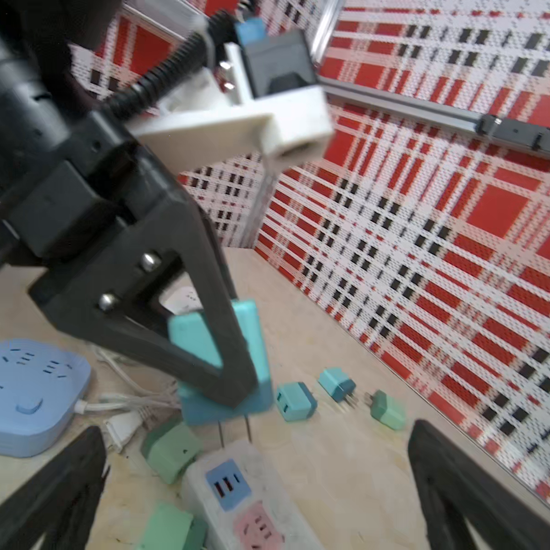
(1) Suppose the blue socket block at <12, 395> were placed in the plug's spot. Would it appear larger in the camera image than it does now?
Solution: Yes
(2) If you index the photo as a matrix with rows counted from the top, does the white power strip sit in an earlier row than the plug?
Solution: No
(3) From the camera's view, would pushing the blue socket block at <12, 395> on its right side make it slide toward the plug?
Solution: No
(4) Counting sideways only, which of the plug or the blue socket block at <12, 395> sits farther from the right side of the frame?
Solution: The blue socket block
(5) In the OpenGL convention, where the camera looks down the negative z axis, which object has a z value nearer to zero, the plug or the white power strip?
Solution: The plug
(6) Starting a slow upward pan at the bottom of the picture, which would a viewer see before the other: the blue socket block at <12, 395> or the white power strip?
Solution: The white power strip
